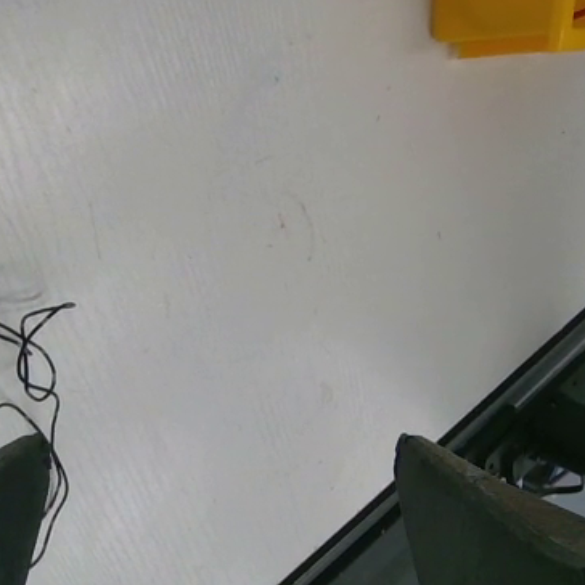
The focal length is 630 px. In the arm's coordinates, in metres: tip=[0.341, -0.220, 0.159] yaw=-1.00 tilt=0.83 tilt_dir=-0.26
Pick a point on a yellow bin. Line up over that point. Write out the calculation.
Yellow bin: at (482, 16)
Going straight down, the gripper lands at: (4, 320)
Gap right in the picture ≈ 0.252 m
Gap up in the picture ≈ 0.128 m
Picture right, in the arm's axes = (cos(yaw), sin(yaw)) = (cos(-1.00), sin(-1.00)) = (0.540, -0.841)
Picture up, in the arm's axes = (-sin(yaw), cos(yaw)) = (0.841, 0.540)
Move = gap right × picture right + gap up × picture up = 0.252 × (0.540, -0.841) + 0.128 × (0.841, 0.540) = (0.244, -0.143) m
Target = tip + move = (0.341, -0.220) + (0.244, -0.143) = (0.585, -0.363) m
Length of the move = √(0.244² + (-0.143)²) = 0.283 m
Lined up before the move (within 0.02 m)? 0.283 ≥ 0.02, so no
